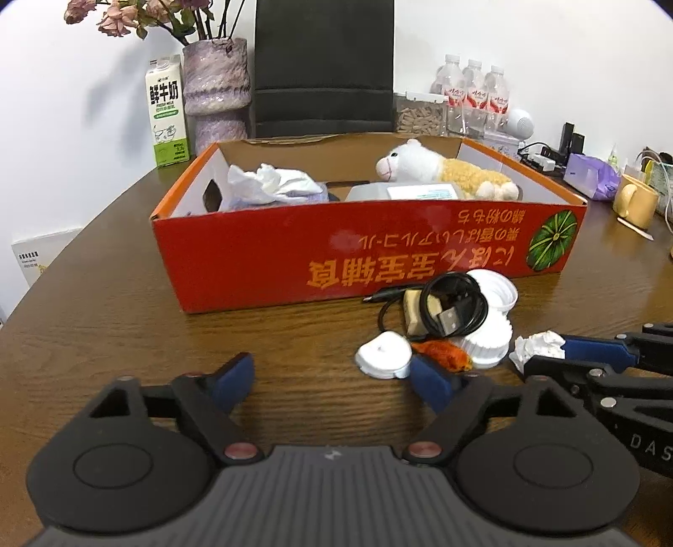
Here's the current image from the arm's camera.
Please tell me the depth of the surface at column 145, row 520 as seen from the camera. Give it in centimeters. Leave out the unit.
Answer: 3.3
Please tell me the depth of the surface at column 359, row 280 as seen from the camera. Give it in centimeters. Leave out the unit.
Answer: 20.1
Please tell me the depth of the surface at column 449, row 291 as seen from the camera. Give it in centimeters. Leave out the unit.
Answer: 18.7
Please tell me the depth of the surface at column 327, row 139 as seen from the camera. Give it in centimeters. Leave out the unit.
Answer: 35.6
